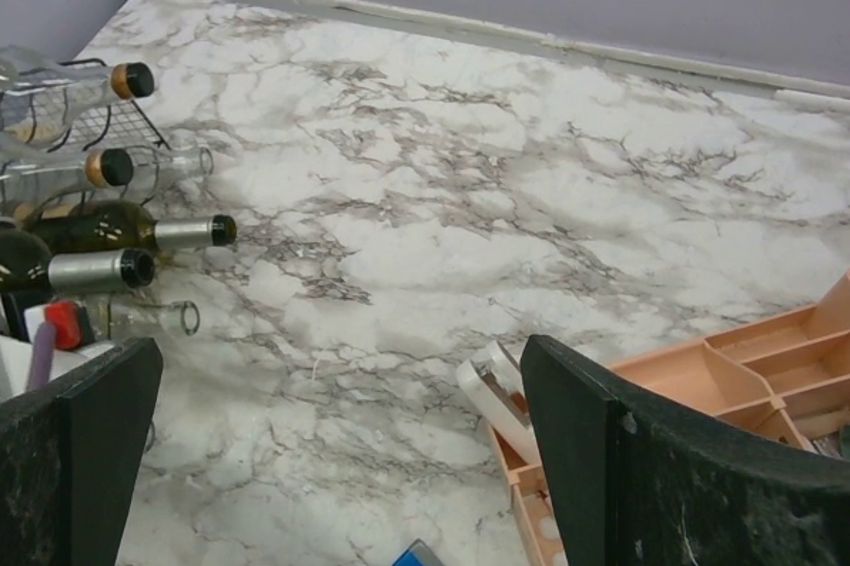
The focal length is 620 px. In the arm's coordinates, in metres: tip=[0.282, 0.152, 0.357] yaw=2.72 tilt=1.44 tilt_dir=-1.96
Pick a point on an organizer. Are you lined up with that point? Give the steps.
Organizer: at (829, 351)
Where the gripper would land, going straight down: (457, 553)
Gap right in the picture ≈ 0.262 m
Gap up in the picture ≈ 0.110 m
Picture right, in the arm's axes = (cos(yaw), sin(yaw)) = (cos(2.72), sin(2.72)) = (-0.912, 0.409)
Picture up, in the arm's axes = (-sin(yaw), cos(yaw)) = (-0.409, -0.912)
Move = gap right × picture right + gap up × picture up = 0.262 × (-0.912, 0.409) + 0.110 × (-0.409, -0.912) = (-0.284, 0.007) m
Target = tip + move = (0.282, 0.152) + (-0.284, 0.007) = (-0.002, 0.159) m
Distance to move = √((-0.284)² + 0.007²) = 0.284 m
Lined up (within 0.02 m)? 0.284 ≥ 0.02, so no
